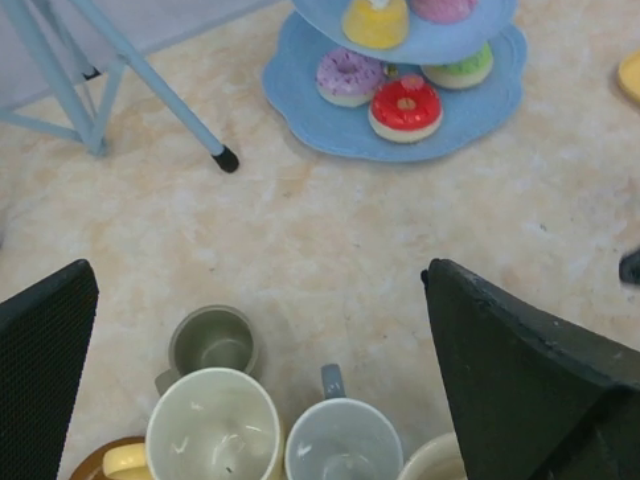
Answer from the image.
To reach the yellow mug at (210, 451), which way would the red doughnut at (405, 110) need to slide across the image, right or left?
=> left
In the robot's view, is the red doughnut at (405, 110) narrower than 10 cm?
=> yep
in the photo, does the yellow mug at (210, 451) have to go down or up to get to the red doughnut at (405, 110)?
=> up
